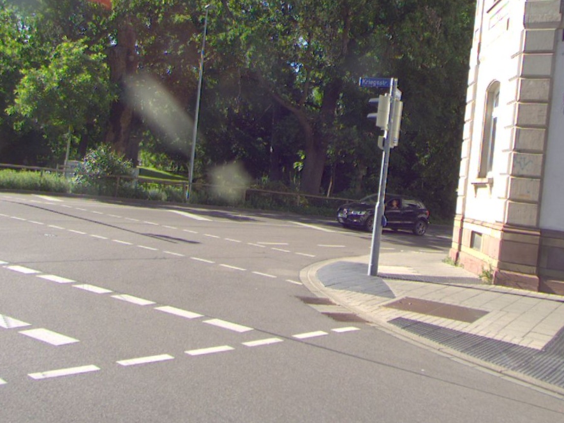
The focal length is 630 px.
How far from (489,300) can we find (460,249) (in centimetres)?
472

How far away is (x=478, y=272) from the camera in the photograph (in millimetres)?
12511

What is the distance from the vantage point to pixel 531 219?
10782mm

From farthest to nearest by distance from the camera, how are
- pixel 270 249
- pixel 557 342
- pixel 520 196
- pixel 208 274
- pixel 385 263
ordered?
pixel 270 249 > pixel 385 263 > pixel 520 196 > pixel 208 274 > pixel 557 342

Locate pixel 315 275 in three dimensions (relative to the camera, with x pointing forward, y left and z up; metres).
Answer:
(11.15, -0.60, -1.09)

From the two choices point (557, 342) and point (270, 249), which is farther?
point (270, 249)

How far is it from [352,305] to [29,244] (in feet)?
18.7

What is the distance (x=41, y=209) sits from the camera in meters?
17.3

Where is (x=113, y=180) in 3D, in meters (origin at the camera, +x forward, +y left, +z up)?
(25.64, 6.80, 1.21)

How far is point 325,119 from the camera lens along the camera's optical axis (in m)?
34.3

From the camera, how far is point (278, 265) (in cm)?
1205

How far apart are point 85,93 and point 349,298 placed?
64.7ft

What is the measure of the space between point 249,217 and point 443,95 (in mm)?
15201

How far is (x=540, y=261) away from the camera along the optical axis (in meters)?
10.7

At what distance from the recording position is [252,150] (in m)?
66.6

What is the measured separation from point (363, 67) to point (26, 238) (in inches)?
891

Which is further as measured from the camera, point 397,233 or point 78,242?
point 397,233

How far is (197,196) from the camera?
27.3 m

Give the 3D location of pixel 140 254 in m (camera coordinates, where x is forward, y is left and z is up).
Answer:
(11.13, 2.47, -0.71)

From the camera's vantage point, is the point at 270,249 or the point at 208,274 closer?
the point at 208,274

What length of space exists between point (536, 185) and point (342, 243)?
27.3 ft

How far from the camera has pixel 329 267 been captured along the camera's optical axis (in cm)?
1255

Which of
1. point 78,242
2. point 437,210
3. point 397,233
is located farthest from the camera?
point 437,210
